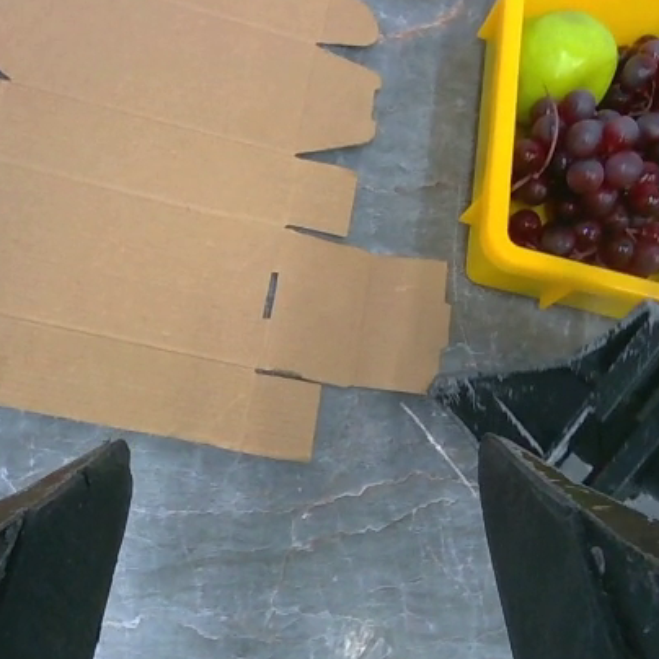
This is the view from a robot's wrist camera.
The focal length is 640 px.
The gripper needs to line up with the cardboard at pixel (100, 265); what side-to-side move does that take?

I'd say 11.5 centimetres to the left.

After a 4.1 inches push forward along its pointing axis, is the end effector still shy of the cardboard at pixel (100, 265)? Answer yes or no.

Yes.

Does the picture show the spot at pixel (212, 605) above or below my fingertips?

The spot at pixel (212, 605) appears below the fingertips in the picture.

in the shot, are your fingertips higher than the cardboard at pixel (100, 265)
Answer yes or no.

No.

